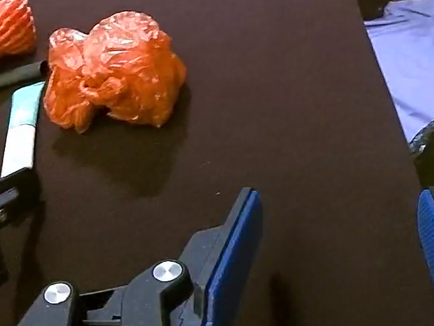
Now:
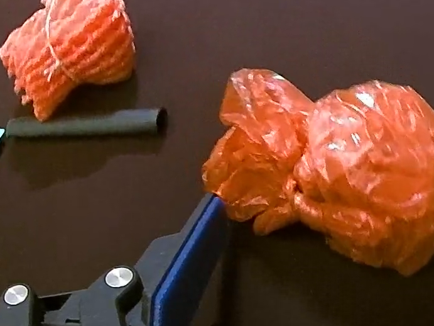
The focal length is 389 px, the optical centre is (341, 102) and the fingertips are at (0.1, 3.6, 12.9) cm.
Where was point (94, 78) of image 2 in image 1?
[8, 49]
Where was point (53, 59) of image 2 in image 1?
out of view
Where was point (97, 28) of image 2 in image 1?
[9, 15]
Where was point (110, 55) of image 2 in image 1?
[17, 32]
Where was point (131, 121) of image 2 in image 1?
[25, 72]
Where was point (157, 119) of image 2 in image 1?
[40, 68]
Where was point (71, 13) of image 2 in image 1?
out of view
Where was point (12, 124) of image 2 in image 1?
out of view
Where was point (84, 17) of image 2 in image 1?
[1, 9]
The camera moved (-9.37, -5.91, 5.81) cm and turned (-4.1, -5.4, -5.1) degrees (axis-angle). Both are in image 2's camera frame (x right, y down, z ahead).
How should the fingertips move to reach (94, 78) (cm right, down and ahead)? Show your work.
Same point in image 1: (8, 49)
Lens distortion: too large to triangulate
Estimated depth ≈ 15.1 cm
Right of the camera ≈ -11.3 cm
Down from the camera ≈ -1.1 cm
From the fingertips = (right, down, depth) - fingertips = (-11.3, -1.1, 15.1) - (0.1, 3.6, 12.9) = (-11.4, -4.7, 2.2) cm
If I closed now, would that point be between the fingertips? no
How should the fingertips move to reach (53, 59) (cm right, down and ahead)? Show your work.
Same point in image 1: out of view, so can't triangulate
Estimated depth ≈ 13.5 cm
Right of the camera ≈ -12.6 cm
Down from the camera ≈ -1.9 cm
From the fingertips = (right, down, depth) - fingertips = (-12.6, -1.9, 13.5) - (0.1, 3.6, 12.9) = (-12.7, -5.5, 0.6) cm
If I closed now, would that point be between the fingertips? no
